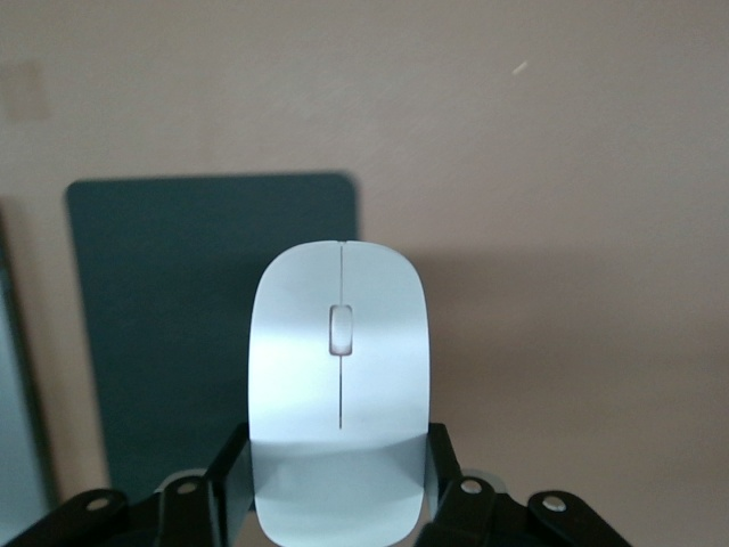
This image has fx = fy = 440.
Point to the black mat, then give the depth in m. (171, 331), 0.26 m
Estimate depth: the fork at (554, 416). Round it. I can't answer that: there isn't a fork in the photo.
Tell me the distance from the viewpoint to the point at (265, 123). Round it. 0.24 m.
